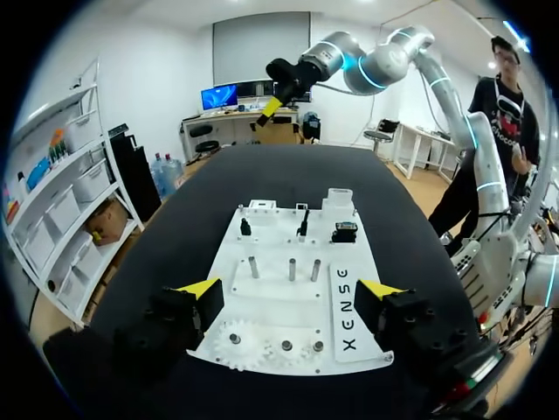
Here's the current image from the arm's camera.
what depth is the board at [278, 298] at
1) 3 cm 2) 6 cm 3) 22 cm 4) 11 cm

3

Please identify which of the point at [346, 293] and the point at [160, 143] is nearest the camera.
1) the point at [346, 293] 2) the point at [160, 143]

1

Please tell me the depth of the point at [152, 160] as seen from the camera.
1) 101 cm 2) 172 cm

2

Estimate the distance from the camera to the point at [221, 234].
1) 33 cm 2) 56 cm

1

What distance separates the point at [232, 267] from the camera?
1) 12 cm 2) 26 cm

2

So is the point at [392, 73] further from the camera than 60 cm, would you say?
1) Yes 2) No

2

